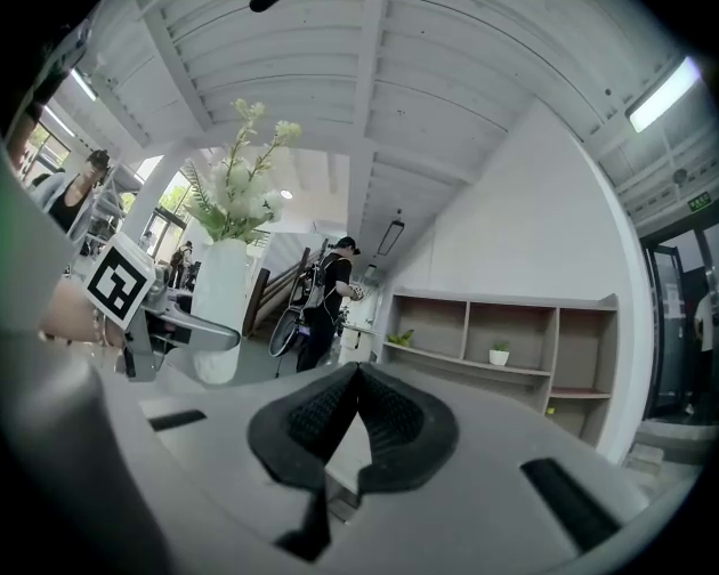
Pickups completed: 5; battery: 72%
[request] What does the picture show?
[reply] A fisheye view from a gripper in a bright white room, with flowers, a shelf unit and several people in the background.
[request] At what distance from the camera does pixel <235, 302> appear? Don't use digits.
[reply] One hundred ninety-seven millimetres
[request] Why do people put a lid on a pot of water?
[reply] A lid traps heat so the water boils faster.
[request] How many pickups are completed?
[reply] 5 pickups are completed.
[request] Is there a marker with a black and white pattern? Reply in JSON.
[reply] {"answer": "yes"}
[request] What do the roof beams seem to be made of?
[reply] White-painted metal
[request] I'd like to know which is nearer the camera: pixel <442, 281> or the spot at pixel <219, 301>.
[reply] The spot at pixel <219, 301>
